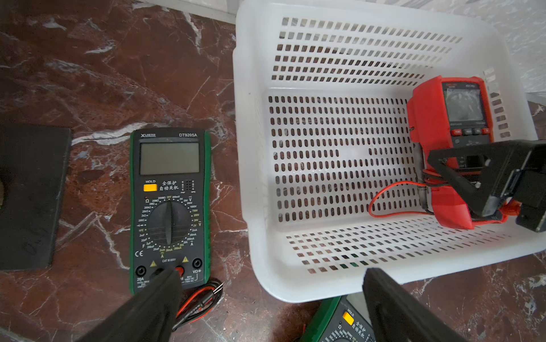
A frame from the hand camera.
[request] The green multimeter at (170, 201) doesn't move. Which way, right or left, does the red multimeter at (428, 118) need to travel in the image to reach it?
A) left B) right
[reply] A
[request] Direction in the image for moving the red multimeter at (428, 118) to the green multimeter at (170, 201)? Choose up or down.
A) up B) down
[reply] B
